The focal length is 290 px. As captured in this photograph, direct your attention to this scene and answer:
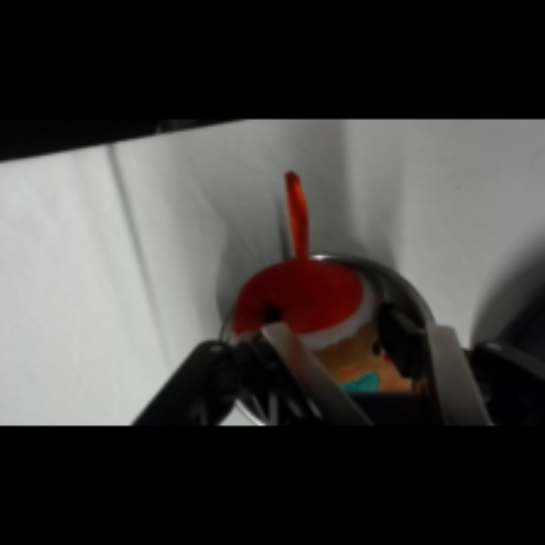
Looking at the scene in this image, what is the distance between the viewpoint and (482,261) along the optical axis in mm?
204

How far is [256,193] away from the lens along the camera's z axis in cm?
19.5

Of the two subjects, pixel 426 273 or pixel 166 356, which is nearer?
pixel 426 273

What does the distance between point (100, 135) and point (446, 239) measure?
237 millimetres

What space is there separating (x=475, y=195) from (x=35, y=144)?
288 mm

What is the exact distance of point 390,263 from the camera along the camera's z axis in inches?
8.14

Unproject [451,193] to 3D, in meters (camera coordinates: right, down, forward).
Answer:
(0.116, -0.054, 0.192)

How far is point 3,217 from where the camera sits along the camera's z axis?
205 millimetres

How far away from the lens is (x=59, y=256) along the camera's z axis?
21.2cm

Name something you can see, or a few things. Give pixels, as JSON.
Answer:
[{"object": "bowl", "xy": [397, 288]}]

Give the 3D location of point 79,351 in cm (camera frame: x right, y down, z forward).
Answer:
(-15.6, 6.1, 23.5)

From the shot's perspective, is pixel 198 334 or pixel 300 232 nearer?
pixel 300 232

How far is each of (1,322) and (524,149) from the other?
0.389 m

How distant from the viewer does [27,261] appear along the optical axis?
0.702 feet

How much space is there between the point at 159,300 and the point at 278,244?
0.324 ft

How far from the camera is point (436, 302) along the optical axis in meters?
0.214

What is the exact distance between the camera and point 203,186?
19.5 centimetres

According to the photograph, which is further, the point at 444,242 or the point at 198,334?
the point at 198,334
